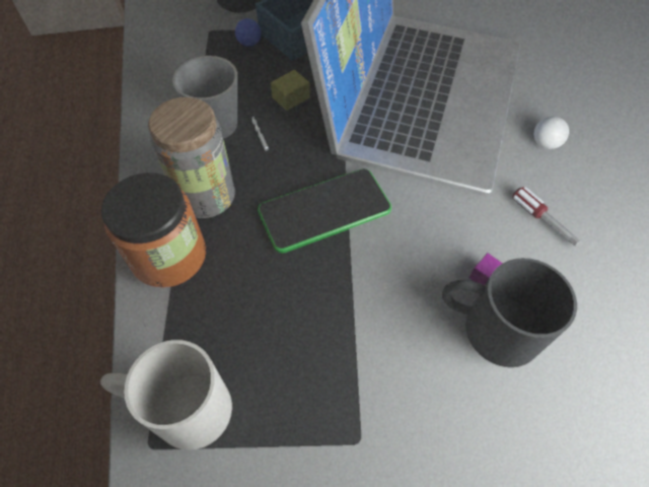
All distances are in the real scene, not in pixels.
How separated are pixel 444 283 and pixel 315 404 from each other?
0.662ft

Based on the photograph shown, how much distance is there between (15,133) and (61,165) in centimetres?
23.1

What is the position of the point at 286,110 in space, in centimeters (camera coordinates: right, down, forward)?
(-5.4, -19.1, 72.6)

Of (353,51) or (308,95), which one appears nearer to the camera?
(353,51)

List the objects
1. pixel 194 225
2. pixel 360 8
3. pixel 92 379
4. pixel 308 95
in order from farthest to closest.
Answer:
1. pixel 92 379
2. pixel 308 95
3. pixel 360 8
4. pixel 194 225

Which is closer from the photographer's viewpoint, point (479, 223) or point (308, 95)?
point (479, 223)

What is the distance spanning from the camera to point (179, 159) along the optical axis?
531 millimetres

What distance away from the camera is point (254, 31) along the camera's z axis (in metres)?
0.772

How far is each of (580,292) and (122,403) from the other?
514 mm

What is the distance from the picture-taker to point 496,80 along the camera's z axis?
0.747m

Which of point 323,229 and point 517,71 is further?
point 517,71

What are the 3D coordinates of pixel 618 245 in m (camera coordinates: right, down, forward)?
(0.356, 0.002, 0.616)

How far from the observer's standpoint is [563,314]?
500mm

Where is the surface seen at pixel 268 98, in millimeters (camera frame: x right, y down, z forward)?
(-82, -211, 741)

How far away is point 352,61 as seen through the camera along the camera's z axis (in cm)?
66.7

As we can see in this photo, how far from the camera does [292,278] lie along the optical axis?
0.588 m

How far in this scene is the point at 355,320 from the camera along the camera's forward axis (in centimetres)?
56.3

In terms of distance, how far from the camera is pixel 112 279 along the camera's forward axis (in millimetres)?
1391

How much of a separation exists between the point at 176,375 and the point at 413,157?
0.394 metres

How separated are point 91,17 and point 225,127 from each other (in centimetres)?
158.8

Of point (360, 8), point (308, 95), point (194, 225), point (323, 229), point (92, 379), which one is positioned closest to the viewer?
point (194, 225)

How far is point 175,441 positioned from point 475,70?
640 millimetres

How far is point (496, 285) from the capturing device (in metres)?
0.545
